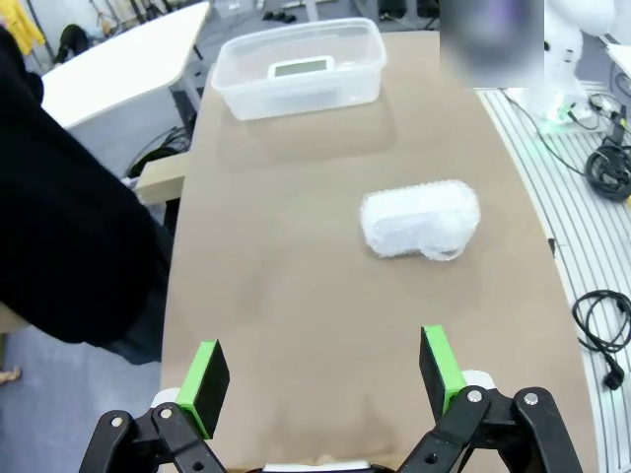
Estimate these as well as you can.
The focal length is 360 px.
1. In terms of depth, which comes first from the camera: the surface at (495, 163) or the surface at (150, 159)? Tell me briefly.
The surface at (495, 163), it seems.
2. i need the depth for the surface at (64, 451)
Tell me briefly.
1282 mm or so.
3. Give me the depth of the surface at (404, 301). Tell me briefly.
Its depth is about 471 mm.
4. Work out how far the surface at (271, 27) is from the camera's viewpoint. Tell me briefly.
Around 2580 mm.
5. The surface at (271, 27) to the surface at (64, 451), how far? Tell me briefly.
It comes to 3281 mm.
